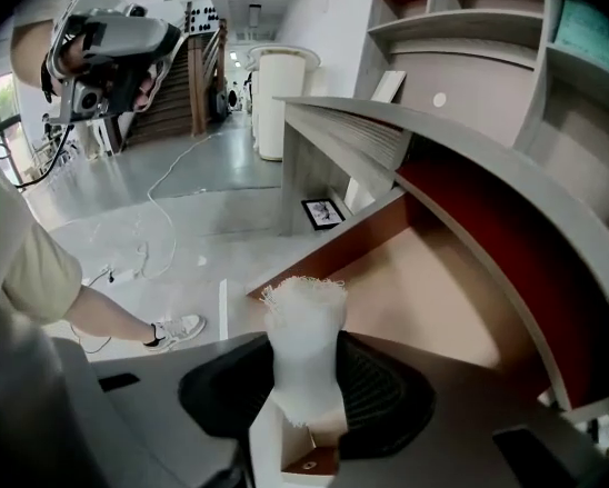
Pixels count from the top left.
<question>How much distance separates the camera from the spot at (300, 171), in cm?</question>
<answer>Maybe 74.0 cm.</answer>
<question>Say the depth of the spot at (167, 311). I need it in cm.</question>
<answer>About 62.4 cm.</answer>
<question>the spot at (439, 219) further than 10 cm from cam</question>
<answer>yes</answer>
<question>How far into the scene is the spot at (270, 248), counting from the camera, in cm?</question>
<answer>Estimated at 95.0 cm.</answer>
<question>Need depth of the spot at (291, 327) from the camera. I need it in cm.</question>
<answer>Its depth is about 8.6 cm.</answer>
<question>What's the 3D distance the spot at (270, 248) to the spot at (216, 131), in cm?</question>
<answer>It comes to 209.2 cm.</answer>
